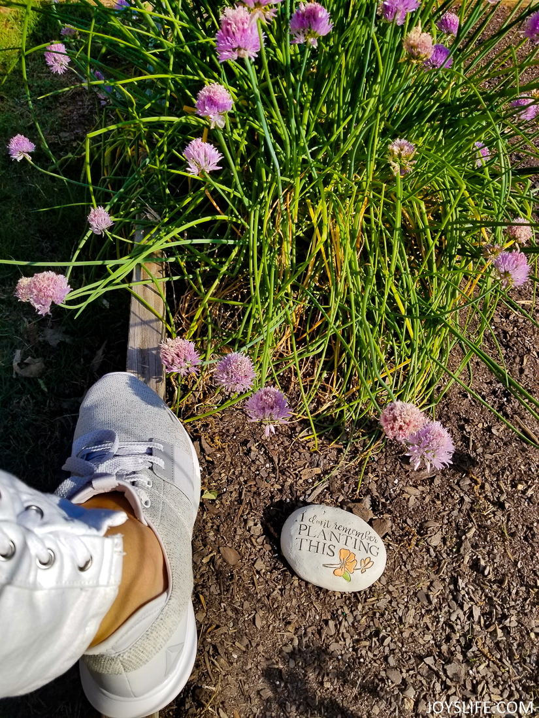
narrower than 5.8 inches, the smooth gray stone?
yes
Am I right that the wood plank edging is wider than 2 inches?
no
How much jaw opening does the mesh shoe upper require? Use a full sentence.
The real width of the mesh shoe upper is roughly 4.3 inches.
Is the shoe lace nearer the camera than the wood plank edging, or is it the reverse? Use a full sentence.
In the depth comparison of the shoe lace and the wood plank edging, the closer one is the shoe lace.
